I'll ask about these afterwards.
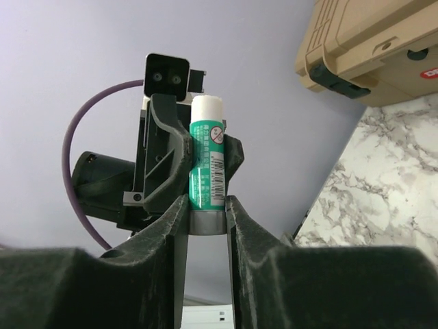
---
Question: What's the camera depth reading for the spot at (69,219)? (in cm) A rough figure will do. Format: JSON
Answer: {"value_cm": 68}

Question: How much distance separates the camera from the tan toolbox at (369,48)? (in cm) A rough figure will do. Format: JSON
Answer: {"value_cm": 38}

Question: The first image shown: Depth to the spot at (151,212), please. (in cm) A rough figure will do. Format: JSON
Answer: {"value_cm": 20}

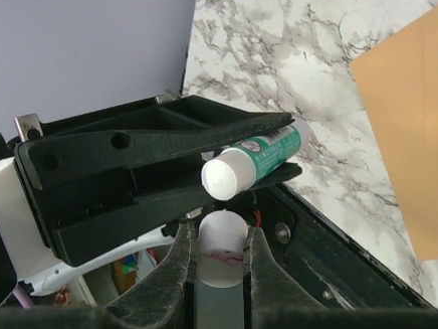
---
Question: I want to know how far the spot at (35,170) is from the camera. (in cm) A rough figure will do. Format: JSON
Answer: {"value_cm": 18}

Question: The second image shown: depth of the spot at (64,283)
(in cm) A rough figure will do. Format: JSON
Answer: {"value_cm": 51}

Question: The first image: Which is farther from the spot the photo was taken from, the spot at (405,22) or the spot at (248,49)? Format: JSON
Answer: {"value": "spot at (248,49)"}

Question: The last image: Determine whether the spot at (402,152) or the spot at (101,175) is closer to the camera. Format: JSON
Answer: {"value": "spot at (101,175)"}

